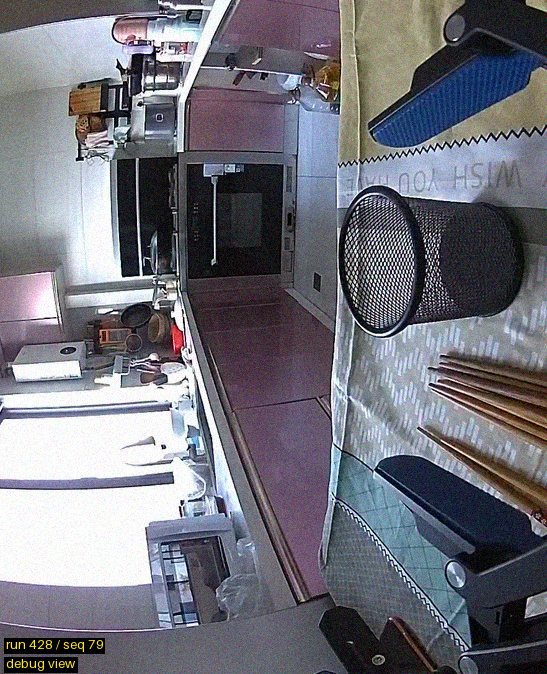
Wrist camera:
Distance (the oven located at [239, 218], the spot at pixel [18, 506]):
216 cm
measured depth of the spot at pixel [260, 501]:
89 cm
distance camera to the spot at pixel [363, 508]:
44 cm
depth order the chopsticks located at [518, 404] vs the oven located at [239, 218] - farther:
the oven
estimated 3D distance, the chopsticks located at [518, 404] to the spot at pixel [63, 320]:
296 cm
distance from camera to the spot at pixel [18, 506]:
147 cm
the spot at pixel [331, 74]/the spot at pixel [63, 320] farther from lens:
the spot at pixel [63, 320]
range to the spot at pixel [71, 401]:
230 cm
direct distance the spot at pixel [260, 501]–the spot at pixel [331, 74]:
158 cm
